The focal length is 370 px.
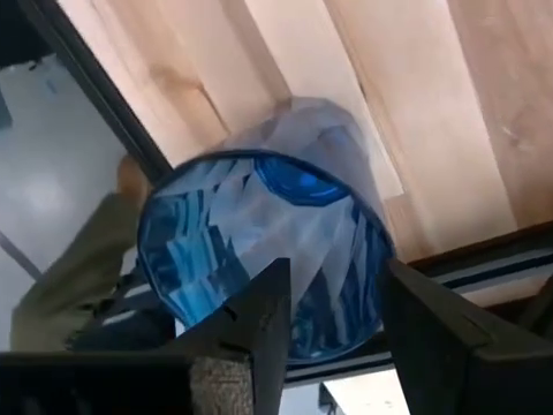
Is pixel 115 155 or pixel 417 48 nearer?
pixel 417 48

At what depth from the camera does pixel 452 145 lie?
198 millimetres

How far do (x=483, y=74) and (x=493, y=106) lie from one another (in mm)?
18

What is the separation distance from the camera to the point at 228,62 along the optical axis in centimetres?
20.6

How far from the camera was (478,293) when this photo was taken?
227mm

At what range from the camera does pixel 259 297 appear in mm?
77

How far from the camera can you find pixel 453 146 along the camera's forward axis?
0.20m

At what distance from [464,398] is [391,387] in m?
0.27

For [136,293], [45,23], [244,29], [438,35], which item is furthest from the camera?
[136,293]

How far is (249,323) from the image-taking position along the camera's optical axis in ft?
0.22

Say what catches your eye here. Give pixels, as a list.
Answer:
- blue cup (262, 248)

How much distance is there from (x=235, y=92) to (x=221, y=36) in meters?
0.03

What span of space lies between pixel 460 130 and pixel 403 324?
0.15 meters

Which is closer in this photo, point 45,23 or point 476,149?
point 476,149

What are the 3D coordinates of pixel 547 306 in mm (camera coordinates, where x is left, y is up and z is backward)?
(-126, -46, -164)

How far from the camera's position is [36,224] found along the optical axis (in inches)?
57.01

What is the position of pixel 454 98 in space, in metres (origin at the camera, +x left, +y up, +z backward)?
(-0.092, 0.056, -0.186)

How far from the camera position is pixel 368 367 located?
0.27 metres
